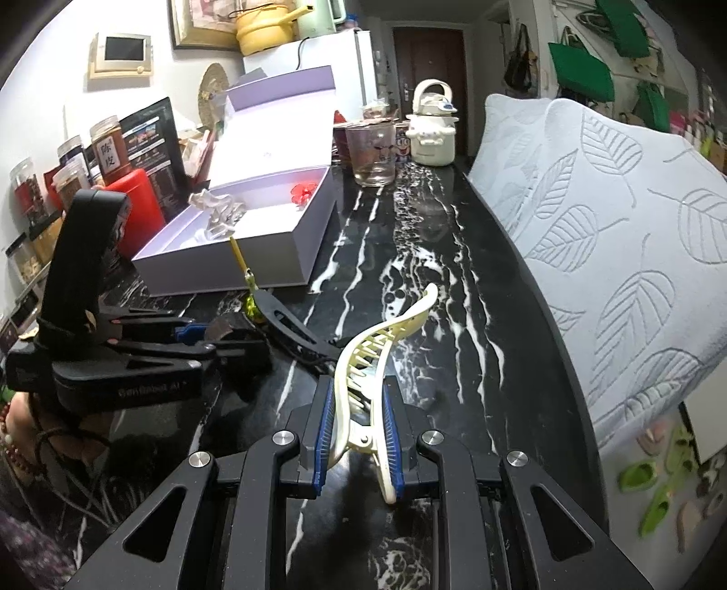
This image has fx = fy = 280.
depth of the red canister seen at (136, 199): 318 millimeters.
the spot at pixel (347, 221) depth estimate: 357 millimeters.
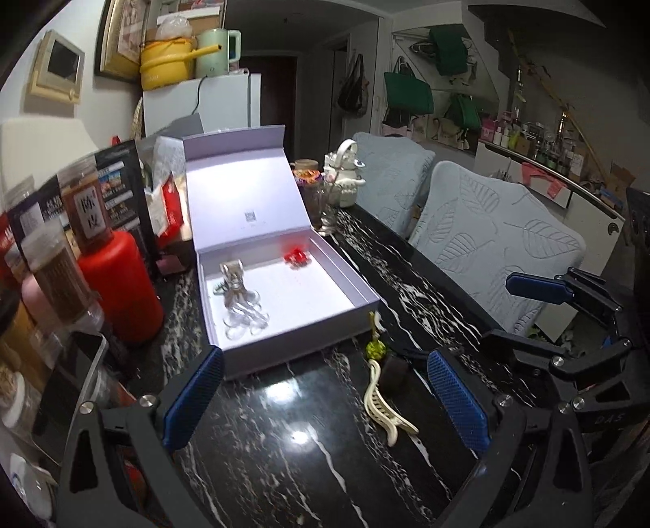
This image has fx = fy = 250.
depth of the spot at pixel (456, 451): 203 millimeters.
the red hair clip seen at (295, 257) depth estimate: 460 millimeters.
